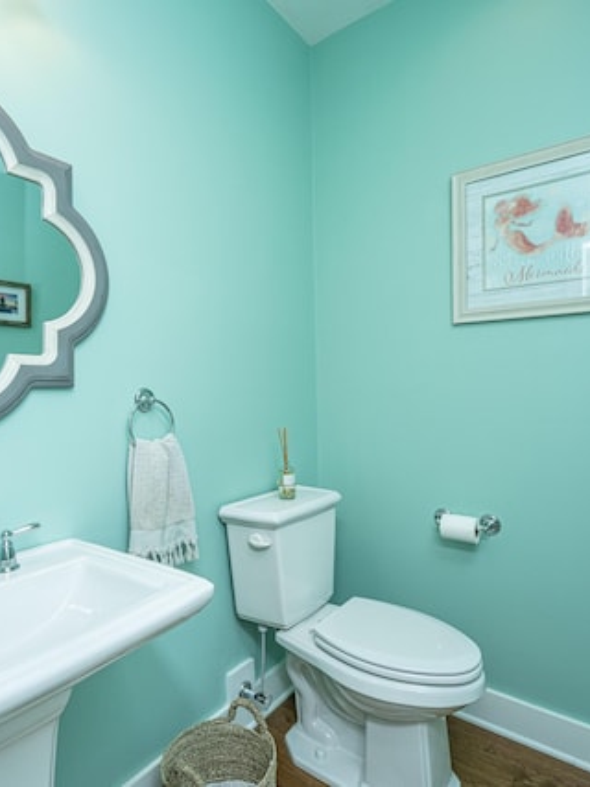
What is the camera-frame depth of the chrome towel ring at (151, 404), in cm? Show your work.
Edge pixels: (146, 387), (131, 441)
Actual size across the line of sight ~ 16.0 cm
Size in the image = sqrt((146 - 131)**2 + (441 - 387)**2) = 56 px
Focal length ~ 470 px
Distance = focal length * actual size / size in the image = 470 * 16.0 / 56 = 134.3 cm
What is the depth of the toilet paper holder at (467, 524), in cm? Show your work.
Edge pixels: (434, 520), (502, 528)
Actual size across the line of sight ~ 23.3 cm
Size in the image = sqrt((502 - 434)**2 + (528 - 520)**2) = 68 px
Distance = focal length * actual size / size in the image = 470 * 23.3 / 68 = 161.0 cm
